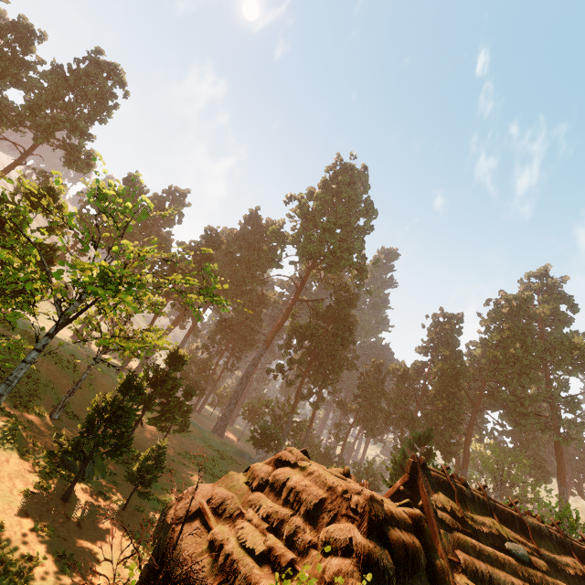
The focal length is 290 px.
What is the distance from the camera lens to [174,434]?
108ft

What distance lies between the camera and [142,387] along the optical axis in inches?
637

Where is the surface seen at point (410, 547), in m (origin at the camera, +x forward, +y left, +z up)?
(6.74, -2.73, -5.86)

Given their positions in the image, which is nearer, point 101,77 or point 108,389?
point 108,389

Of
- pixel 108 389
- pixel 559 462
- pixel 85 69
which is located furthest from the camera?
pixel 559 462

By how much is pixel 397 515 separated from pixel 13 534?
13377 mm

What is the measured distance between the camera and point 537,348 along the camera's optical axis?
49.0 meters

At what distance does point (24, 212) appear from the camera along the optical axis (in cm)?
1266

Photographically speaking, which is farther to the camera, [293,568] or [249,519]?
[249,519]

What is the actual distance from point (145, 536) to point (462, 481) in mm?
14990

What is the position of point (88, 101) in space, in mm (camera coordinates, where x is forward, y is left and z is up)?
(33719, 23550, 22075)

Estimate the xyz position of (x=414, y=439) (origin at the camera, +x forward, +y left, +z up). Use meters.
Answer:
(28.33, -11.82, -14.21)

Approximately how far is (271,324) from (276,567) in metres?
66.7

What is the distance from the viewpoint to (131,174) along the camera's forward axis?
43406mm

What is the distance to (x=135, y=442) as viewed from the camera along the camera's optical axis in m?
26.4

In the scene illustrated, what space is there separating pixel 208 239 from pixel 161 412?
27890 millimetres

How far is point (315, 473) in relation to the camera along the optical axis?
781cm

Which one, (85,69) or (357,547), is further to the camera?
(85,69)

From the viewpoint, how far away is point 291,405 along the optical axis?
1810 inches

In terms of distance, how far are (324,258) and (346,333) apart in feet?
46.2

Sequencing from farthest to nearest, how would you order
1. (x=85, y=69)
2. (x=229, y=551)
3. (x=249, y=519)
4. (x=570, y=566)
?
(x=85, y=69)
(x=570, y=566)
(x=249, y=519)
(x=229, y=551)

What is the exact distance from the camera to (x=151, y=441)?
29.0 m

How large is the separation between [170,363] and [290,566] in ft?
69.8
